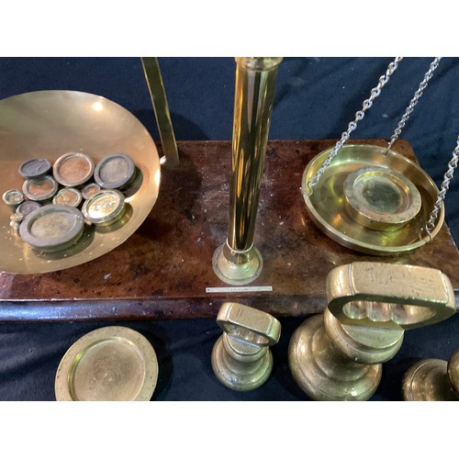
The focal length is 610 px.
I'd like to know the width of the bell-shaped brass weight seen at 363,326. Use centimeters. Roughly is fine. 11 centimetres.
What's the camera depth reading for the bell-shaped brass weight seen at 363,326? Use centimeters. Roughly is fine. 67 centimetres.
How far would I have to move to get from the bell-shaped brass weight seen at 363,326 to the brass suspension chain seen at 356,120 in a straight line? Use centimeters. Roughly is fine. 28 centimetres.
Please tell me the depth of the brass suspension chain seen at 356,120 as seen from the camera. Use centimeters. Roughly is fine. 79 centimetres.
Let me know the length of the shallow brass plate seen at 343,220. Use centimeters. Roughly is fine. 22 centimetres.
